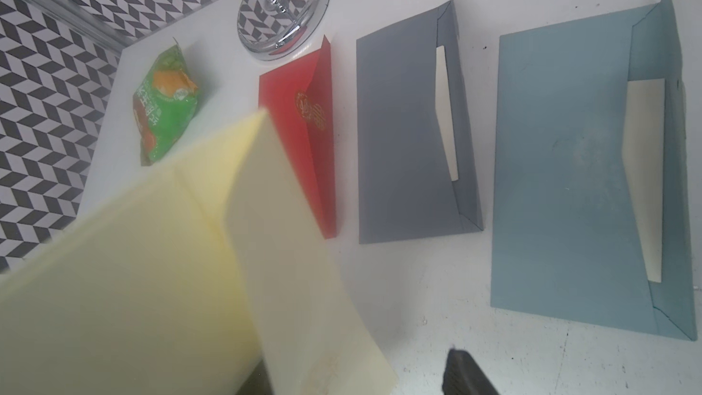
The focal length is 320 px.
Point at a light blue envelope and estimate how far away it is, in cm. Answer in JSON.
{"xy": [570, 190], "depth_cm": 23.3}
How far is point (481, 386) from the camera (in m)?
0.076
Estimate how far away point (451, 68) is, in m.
0.305
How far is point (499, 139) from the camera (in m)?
0.267
